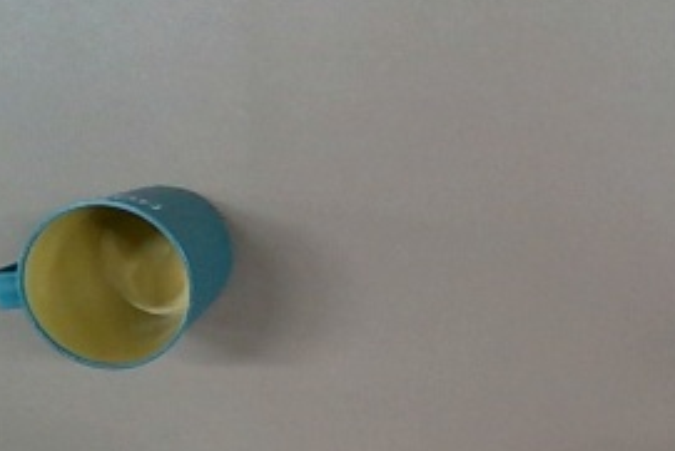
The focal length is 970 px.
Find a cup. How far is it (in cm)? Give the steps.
Location: (118, 270)
Endpoints: (49, 340), (195, 194)
Size in the image = √((195 − 49)² + (340 − 194)²) = 206 px
True size ≈ 10.9 cm
Depth = focal length × true size ÷ size in the image = 970 × 10.9 ÷ 206 = 51.3 cm
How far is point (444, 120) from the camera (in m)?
0.53
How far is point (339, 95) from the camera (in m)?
0.53
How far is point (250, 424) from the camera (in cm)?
56.9
